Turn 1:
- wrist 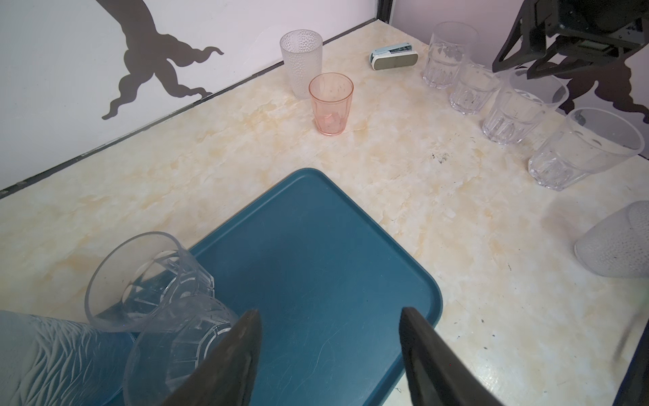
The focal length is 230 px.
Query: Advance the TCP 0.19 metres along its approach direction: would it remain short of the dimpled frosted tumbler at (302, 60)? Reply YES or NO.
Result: YES
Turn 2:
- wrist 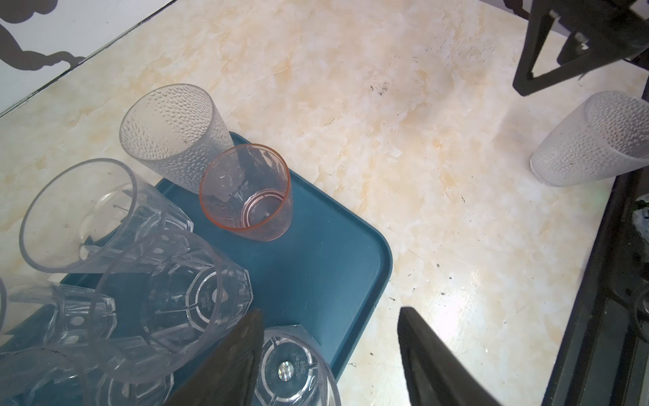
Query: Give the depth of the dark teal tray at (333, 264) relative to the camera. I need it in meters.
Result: roughly 0.237 metres
